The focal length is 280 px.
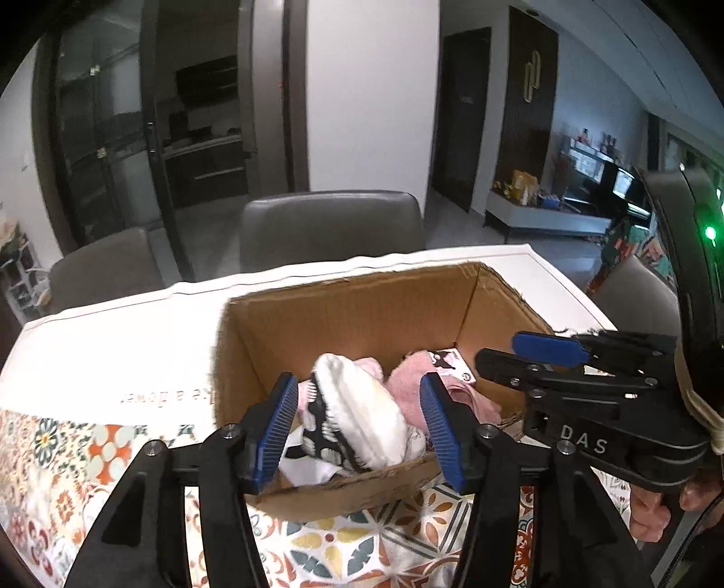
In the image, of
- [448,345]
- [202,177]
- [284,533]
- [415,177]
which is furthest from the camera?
[202,177]

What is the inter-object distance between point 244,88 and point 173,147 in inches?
88.49

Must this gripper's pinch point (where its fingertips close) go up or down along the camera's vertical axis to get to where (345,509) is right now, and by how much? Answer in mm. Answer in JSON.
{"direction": "down", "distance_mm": 118}

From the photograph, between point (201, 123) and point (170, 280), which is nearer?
point (170, 280)

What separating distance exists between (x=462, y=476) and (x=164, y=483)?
8.4cm

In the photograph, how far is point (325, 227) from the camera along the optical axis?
51.9 cm

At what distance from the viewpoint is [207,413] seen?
0.898 ft

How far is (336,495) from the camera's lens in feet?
0.381

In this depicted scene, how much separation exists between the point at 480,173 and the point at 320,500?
2.840m

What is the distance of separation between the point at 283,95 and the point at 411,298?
3.882 feet

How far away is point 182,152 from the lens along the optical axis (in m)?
2.232

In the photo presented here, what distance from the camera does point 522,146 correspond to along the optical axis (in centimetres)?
190.3

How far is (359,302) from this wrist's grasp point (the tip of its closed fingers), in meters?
0.107

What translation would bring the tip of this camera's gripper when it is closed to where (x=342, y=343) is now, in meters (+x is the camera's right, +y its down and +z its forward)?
(-0.015, -0.002, 0.125)

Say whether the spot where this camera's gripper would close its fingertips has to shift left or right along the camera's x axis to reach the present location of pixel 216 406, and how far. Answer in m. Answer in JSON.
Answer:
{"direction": "left", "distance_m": 0.075}

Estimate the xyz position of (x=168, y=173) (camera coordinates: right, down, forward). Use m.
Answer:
(-2.144, -1.518, 2.322)

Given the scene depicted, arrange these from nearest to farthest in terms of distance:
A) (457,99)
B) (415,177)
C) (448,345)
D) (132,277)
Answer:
1. (448,345)
2. (132,277)
3. (415,177)
4. (457,99)

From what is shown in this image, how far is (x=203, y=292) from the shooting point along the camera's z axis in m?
0.443

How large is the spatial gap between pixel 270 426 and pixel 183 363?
1.059 feet

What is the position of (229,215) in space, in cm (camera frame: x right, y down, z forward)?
(-128.5, -91.0, 244.4)

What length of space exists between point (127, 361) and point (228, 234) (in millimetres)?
2104

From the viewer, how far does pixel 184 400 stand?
0.282 metres

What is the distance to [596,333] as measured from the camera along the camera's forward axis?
14.69 inches

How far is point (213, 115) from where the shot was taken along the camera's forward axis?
2.345m

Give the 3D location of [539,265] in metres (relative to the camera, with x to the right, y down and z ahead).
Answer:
(0.415, -0.098, 0.539)

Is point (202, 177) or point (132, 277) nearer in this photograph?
point (132, 277)

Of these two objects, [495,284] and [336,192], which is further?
[336,192]
